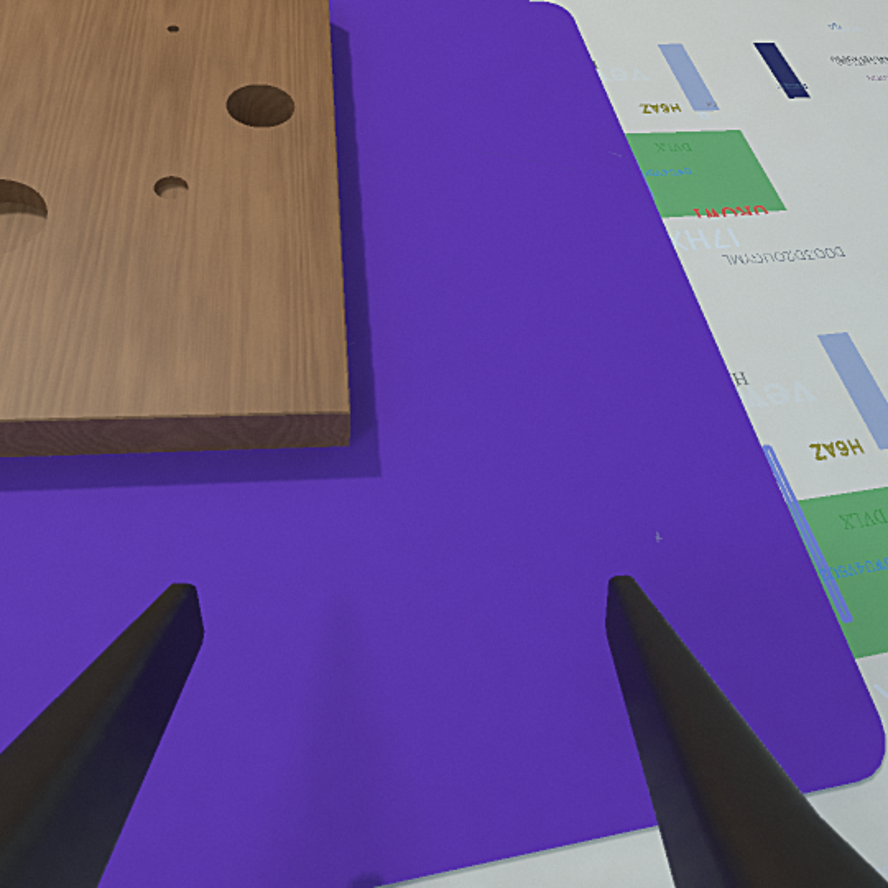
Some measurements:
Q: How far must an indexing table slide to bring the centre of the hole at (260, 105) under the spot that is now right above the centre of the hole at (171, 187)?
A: 5 cm
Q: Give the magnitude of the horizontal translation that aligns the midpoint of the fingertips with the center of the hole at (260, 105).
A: 20 cm
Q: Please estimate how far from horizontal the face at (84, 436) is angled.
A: 90 deg
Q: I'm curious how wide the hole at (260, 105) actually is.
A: 2 cm
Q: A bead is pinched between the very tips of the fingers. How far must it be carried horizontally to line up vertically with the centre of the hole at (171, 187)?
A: 17 cm
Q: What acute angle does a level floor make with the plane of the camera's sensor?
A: 31 deg
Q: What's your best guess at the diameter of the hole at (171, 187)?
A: 1 cm
